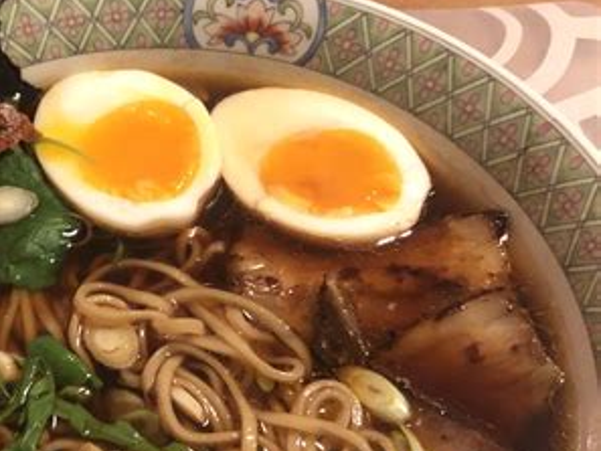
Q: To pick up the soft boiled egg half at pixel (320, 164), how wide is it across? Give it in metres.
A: Probably around 0.039 m.
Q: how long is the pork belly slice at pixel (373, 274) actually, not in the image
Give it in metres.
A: About 0.073 m, I think.
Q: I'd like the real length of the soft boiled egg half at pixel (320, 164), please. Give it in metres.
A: Maybe 0.062 m.
